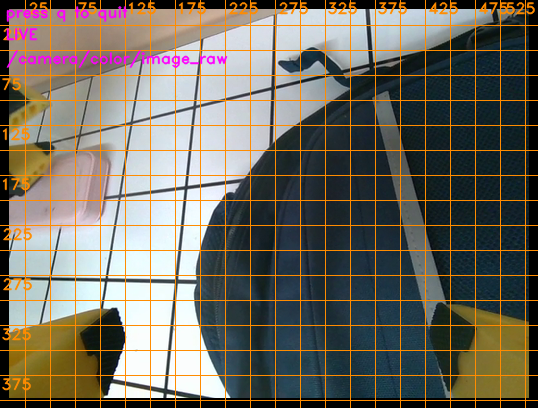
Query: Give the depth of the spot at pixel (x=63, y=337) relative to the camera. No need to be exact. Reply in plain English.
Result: The camera's distance to the spot at pixel (x=63, y=337) comes out to 72 millimetres.
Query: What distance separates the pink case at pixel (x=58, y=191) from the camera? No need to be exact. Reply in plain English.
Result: The pink case at pixel (x=58, y=191) sits 399 millimetres from the camera.
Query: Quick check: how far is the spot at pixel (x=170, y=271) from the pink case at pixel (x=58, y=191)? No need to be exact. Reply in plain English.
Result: Measured in 3D, the distance from the spot at pixel (x=170, y=271) to the pink case at pixel (x=58, y=191) is 197 millimetres.
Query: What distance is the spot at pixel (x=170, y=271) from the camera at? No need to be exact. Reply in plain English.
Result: The spot at pixel (x=170, y=271) sits 329 millimetres from the camera.
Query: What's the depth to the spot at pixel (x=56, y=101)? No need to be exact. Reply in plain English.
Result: From the lens, the spot at pixel (x=56, y=101) is about 501 millimetres away.
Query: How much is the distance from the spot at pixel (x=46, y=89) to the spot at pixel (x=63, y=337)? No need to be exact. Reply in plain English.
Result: The straight-line distance between the spot at pixel (x=46, y=89) and the spot at pixel (x=63, y=337) is 598 millimetres.
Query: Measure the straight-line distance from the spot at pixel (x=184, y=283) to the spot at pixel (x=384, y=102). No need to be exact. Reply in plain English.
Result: The straight-line distance between the spot at pixel (x=184, y=283) and the spot at pixel (x=384, y=102) is 241 millimetres.
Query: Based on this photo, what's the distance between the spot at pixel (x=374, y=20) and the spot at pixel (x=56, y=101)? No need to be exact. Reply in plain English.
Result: Taking depth into account, the spot at pixel (x=374, y=20) and the spot at pixel (x=56, y=101) are 479 millimetres apart.
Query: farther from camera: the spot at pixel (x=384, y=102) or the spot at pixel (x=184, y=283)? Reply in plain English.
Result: Depth comparison of the spot at pixel (x=384, y=102) and the spot at pixel (x=184, y=283): the farther is the spot at pixel (x=184, y=283).
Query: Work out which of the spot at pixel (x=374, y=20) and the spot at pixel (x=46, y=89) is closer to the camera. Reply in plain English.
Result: Depth-wise, of the spot at pixel (x=374, y=20) and the spot at pixel (x=46, y=89), the nearer is the spot at pixel (x=374, y=20).
